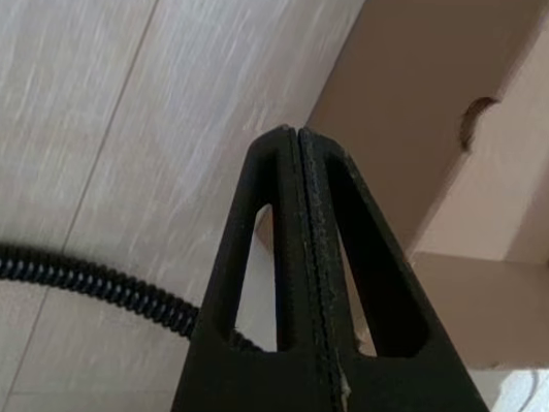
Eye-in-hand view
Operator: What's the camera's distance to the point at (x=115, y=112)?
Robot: Roughly 37.3 centimetres
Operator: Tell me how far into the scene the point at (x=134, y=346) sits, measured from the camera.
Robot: Roughly 49.1 centimetres
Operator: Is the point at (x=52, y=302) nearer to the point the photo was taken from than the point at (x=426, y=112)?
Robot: No
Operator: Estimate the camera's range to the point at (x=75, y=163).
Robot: Roughly 38.3 centimetres
